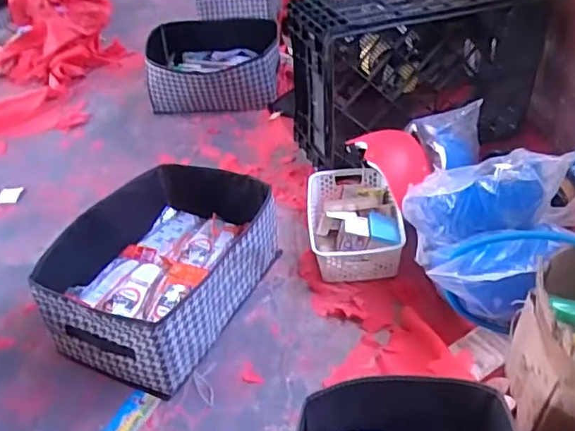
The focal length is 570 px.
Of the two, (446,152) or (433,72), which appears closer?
(446,152)

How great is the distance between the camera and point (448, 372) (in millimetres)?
986

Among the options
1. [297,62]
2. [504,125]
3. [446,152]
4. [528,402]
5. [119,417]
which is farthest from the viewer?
[504,125]

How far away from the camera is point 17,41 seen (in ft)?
6.98

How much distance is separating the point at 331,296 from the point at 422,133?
1.399ft

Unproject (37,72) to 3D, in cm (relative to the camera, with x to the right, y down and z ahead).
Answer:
(-89.6, -51.4, 203.8)

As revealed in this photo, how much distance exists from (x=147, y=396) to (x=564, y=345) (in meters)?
0.69

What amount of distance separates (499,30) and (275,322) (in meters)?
0.98

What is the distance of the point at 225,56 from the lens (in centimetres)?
195.2

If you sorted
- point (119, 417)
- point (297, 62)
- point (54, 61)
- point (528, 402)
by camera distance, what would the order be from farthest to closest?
point (54, 61) > point (297, 62) > point (119, 417) > point (528, 402)

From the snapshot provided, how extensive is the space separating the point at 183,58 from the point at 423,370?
1406 millimetres

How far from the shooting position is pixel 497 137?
1601 millimetres

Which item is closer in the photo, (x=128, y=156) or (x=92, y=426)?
(x=92, y=426)

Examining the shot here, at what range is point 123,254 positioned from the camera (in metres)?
1.21

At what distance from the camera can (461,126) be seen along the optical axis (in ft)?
4.14

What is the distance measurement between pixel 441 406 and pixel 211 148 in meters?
1.08

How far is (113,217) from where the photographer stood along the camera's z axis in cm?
118.9

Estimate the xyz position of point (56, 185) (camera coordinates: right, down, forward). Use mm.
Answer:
(-652, -84, 1604)

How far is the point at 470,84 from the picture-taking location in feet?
5.17

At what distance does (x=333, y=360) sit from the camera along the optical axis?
1059 millimetres

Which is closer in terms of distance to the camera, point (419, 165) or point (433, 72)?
point (419, 165)

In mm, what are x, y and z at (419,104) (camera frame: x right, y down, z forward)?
(328, -277, 1404)

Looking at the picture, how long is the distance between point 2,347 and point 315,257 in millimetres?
669
